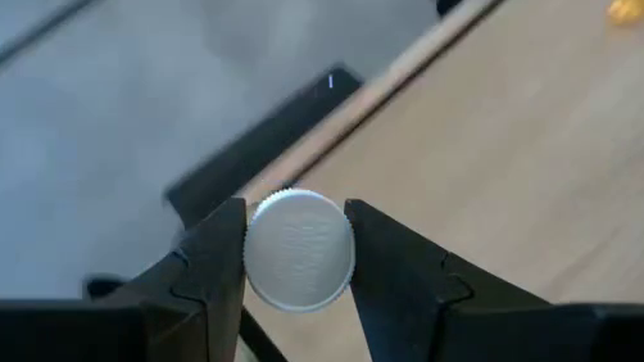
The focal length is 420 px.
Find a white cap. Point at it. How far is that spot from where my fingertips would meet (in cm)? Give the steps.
Where the fingertips would meet: pixel (302, 220), depth ≈ 11.0 cm
White cap: pixel (300, 245), depth ≈ 9.3 cm
Forward = object depth - fingertip depth = 9.3 - 11.0 = -1.7 cm
Right of the fingertips ≈ -0.2 cm
Down from the fingertips ≈ 0.3 cm
Straight-line distance = √(forward² + right² + down²) = √((-1.7)² + (-0.2)² + 0.3²) = 1.7 cm
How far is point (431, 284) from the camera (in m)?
0.06
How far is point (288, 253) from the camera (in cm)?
9.3
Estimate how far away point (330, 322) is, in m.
0.24
